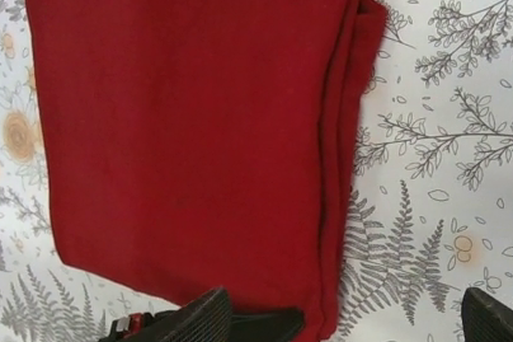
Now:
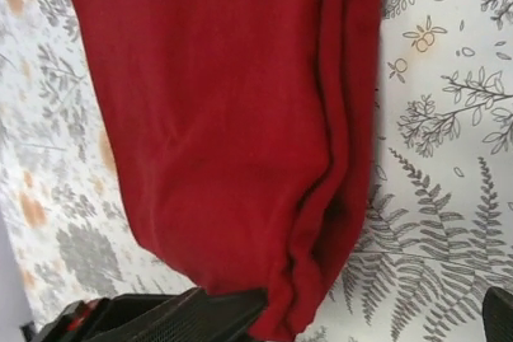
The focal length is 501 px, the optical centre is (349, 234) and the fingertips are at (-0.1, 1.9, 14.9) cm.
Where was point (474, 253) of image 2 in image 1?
[389, 255]
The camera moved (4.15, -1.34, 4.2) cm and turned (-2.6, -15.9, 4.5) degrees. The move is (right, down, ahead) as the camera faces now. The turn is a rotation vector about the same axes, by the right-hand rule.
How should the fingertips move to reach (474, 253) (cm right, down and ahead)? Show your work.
In image 1: (389, 255)
Lens distortion: small
Without the rotation = (389, 255) rotated by (2.6, 15.9, -4.5) degrees = (536, 224)
Parallax in x = 536 - 474 = 62 px
Pixels from centre = 536 - 349 = 187 px
Depth = (focal length × move right - pixels from centre × move ahead) / parallax = (501 × 4.15 - 187 × 4.2) / 62 = (2079.15 - 785.4) / 62 = 1293.75 / 62 = 20.9 cm
Right of the camera = (x - centre x) × depth / focal length = (474 - 349) × 20.9 / 501 = 5.2 cm
Down from the camera = (y - centre y) × depth / focal length = (253 - 234) × 20.9 / 501 = 0.8 cm
From the fingertips = (right, down, depth) - fingertips = (5.2, 0.8, 20.9) - (-0.1, 1.9, 14.9) = (5.3, -1.1, 6.0) cm
Would the fingertips close on that exact spot? no
